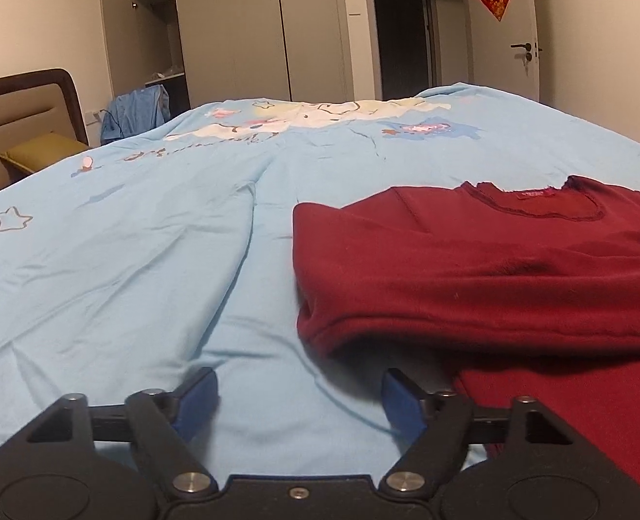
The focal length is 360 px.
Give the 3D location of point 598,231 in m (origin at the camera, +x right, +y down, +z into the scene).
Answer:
(0.259, -0.032, 0.264)

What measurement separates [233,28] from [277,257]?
9.054 ft

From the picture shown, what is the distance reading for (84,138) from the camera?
64.74 inches

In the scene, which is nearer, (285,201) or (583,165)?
(285,201)

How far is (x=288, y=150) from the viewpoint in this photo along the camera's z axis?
623mm

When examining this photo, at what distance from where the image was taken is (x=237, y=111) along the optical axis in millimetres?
1347

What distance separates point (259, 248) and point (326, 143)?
0.43 metres

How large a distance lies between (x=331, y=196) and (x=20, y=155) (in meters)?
1.50

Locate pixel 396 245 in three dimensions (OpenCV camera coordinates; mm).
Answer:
(48, -10, 228)

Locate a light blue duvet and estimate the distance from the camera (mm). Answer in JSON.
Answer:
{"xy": [109, 266], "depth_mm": 258}

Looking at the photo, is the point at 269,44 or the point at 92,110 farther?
the point at 269,44

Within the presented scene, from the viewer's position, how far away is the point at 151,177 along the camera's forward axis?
0.57 metres

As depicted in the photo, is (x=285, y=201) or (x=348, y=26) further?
(x=348, y=26)

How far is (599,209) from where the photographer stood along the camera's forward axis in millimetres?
317

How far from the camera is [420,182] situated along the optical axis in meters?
0.42

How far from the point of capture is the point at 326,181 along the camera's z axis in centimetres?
43.5

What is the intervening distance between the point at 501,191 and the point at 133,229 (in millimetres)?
391

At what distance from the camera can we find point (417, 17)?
3474 millimetres
